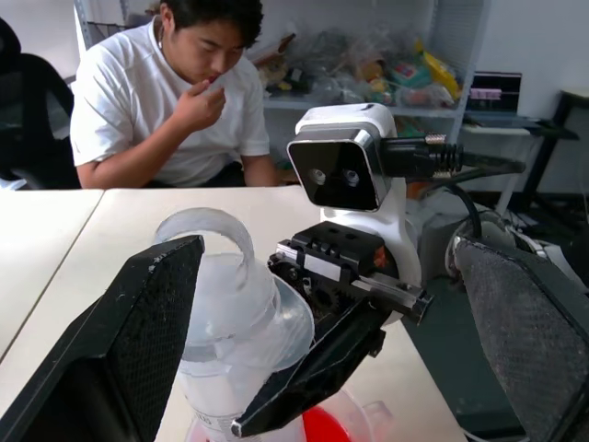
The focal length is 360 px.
foreground pick, the seated person at (170, 93) vs the spot at pixel (255, 146): seated person at (170, 93)
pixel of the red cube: Red cube not visible.
